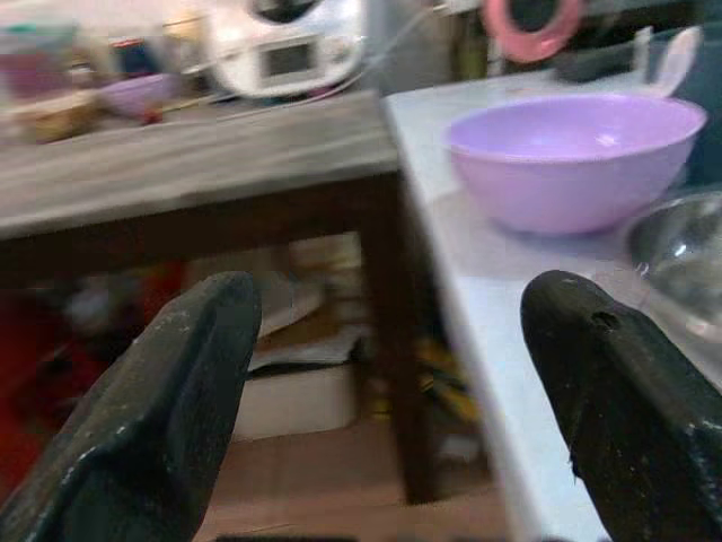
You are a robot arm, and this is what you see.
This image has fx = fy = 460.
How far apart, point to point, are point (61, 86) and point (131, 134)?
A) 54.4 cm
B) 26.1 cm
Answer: B
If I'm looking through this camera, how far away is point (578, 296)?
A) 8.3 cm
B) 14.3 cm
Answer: A
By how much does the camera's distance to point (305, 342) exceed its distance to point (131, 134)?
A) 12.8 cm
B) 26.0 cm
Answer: A
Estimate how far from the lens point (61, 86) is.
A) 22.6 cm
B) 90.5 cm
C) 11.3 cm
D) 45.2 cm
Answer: B
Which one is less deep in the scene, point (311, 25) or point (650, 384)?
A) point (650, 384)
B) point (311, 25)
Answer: A
